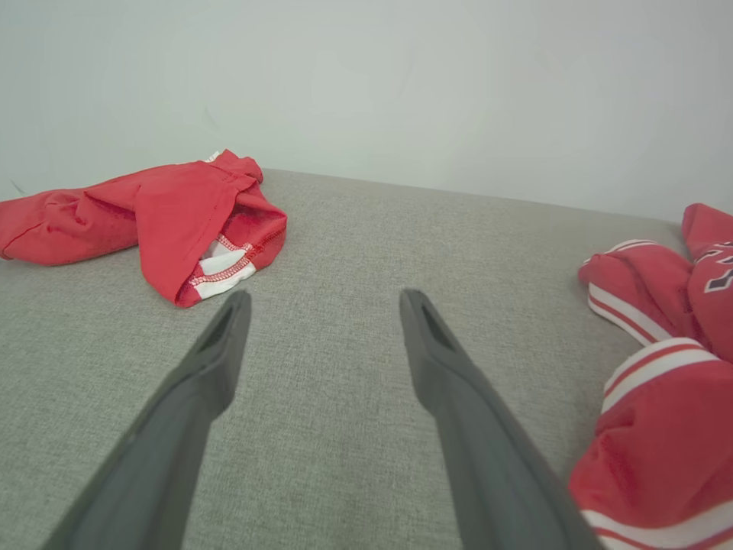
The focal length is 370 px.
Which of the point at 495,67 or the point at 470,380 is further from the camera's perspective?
the point at 495,67

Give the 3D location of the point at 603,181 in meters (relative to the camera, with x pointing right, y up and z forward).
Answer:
(0.369, 0.146, 0.626)

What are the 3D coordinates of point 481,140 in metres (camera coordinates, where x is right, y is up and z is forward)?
(0.174, 0.207, 0.604)

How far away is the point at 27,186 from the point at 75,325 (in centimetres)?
73.0

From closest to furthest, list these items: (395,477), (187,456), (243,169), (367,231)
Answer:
(187,456) < (395,477) < (367,231) < (243,169)

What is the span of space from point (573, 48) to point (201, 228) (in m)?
0.55

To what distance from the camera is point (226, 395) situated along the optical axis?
8.4cm

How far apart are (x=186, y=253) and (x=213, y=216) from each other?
4.1 cm

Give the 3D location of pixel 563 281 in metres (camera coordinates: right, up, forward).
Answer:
(0.151, -0.005, 0.306)

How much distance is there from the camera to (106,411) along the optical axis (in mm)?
176

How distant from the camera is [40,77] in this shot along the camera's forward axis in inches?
22.66

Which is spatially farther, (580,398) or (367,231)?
(367,231)

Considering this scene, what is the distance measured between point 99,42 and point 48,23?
0.09 m

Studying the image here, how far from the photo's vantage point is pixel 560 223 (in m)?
0.41

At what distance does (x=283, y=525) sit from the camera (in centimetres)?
15.3

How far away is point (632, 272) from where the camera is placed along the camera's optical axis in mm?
265

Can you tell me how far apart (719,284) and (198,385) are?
10.94 inches

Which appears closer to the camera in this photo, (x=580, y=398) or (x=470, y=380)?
(x=470, y=380)

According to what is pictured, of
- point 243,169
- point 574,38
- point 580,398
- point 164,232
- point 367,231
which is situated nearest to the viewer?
point 580,398

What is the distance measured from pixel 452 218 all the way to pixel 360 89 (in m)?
0.31

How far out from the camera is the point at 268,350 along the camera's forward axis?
0.716ft

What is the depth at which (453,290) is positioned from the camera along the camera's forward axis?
0.917ft

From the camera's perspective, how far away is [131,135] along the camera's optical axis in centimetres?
62.3
